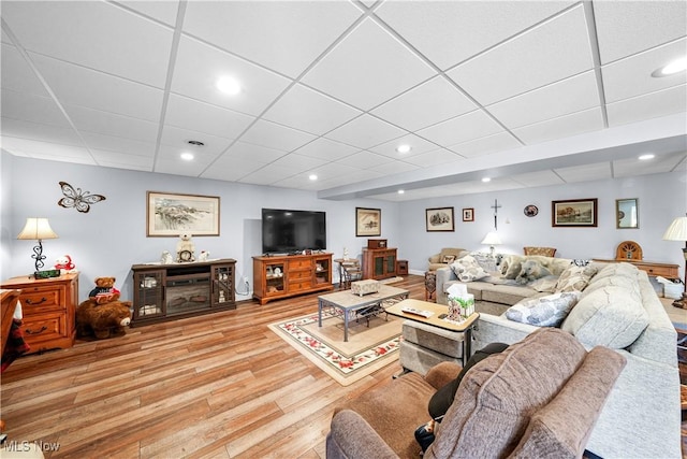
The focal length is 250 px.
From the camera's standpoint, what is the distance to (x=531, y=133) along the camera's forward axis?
2.42 m

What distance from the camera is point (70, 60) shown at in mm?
1355

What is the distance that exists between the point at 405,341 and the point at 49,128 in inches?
149

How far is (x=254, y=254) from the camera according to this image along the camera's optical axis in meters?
5.02

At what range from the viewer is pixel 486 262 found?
459 centimetres

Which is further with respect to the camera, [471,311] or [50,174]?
[50,174]

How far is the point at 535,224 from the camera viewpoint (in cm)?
560

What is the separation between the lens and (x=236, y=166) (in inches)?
141

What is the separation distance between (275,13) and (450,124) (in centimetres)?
167

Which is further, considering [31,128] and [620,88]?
[31,128]

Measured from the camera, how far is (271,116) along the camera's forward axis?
2.05m

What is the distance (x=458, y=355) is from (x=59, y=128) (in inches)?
157

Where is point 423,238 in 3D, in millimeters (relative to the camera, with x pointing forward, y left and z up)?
(7547, -2401, -258)

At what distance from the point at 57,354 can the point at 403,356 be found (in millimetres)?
3730

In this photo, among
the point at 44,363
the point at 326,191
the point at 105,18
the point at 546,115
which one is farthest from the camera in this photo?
the point at 326,191

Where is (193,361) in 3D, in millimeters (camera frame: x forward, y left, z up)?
(2625, 1564, -1379)

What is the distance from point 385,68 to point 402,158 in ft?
6.15

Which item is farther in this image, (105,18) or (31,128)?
(31,128)

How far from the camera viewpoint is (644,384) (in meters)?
1.34

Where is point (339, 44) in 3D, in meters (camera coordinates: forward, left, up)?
(1.26, 0.02, 0.93)

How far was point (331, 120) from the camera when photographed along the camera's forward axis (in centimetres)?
213

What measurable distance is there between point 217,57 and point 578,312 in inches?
106

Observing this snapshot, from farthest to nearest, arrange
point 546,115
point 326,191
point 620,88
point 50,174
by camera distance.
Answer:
point 326,191 > point 50,174 > point 546,115 > point 620,88
